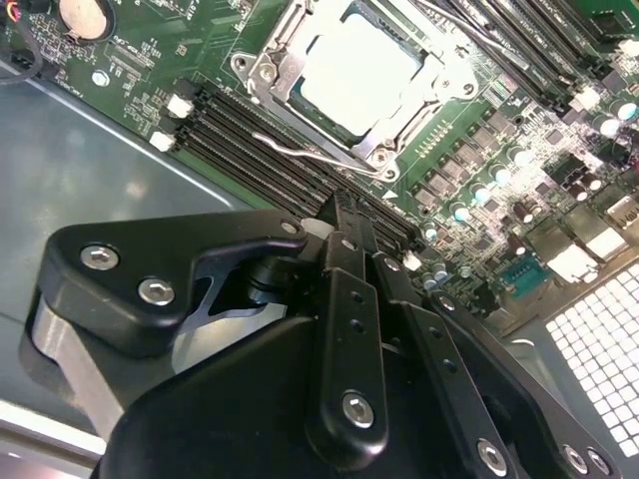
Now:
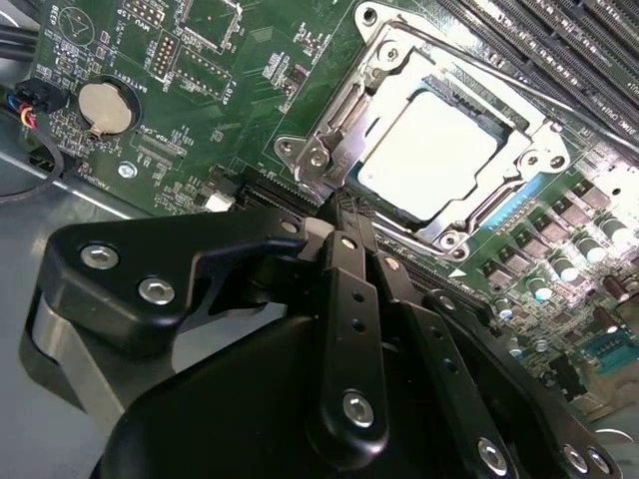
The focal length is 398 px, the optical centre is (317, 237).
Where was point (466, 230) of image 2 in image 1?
[395, 149]
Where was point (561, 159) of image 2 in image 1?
[471, 87]
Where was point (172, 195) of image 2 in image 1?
[139, 105]
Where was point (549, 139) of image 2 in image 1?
[459, 65]
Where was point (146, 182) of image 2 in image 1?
[117, 91]
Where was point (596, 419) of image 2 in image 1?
[509, 333]
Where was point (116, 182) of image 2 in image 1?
[89, 90]
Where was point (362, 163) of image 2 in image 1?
[304, 78]
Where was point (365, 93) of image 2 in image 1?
[306, 13]
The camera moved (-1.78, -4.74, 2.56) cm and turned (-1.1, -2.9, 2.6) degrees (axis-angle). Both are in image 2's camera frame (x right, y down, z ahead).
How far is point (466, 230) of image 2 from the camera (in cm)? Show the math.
Match in image 1: (395, 149)
Lens distortion: small
Corrected for the turn = (395, 149) rotated by (1.1, 2.9, -2.6) degrees = (412, 136)
Disparity in y = 136 - 230 = -94 px
Pixels from centre = 136 - 237 = -101 px
Depth = (focal length × move down - pixels from centre × move ahead) / disparity = (398 × (-4.74) - (-101) × 2.56) / (-94) = (-1886.52 - (-258.56)) / (-94) = -1627.96 / (-94) = 17.3 cm
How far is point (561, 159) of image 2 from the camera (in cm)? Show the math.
Match in image 1: (471, 87)
Lens distortion: small
Corrected for the turn = (471, 87) rotated by (1.1, 2.9, -2.6) degrees = (489, 67)
Disparity in y = 67 - 159 = -92 px
Pixels from centre = 67 - 237 = -170 px
Depth = (focal length × move down - pixels from centre × move ahead) / disparity = (398 × (-4.74) - (-170) × 2.56) / (-92) = (-1886.52 - (-435.2)) / (-92) = -1451.32 / (-92) = 15.8 cm
